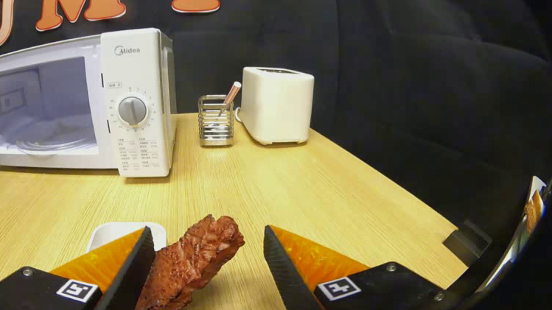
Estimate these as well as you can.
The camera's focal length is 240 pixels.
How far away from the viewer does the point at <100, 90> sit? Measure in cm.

25.0 cm or so.

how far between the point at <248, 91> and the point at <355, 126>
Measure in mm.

roughly 465 mm

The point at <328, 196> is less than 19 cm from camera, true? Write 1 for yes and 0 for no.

0

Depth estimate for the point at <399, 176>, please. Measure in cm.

72.8 cm.

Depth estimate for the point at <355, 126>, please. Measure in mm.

Maybe 818 mm.

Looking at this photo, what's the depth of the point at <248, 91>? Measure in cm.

About 52.4 cm from the camera.

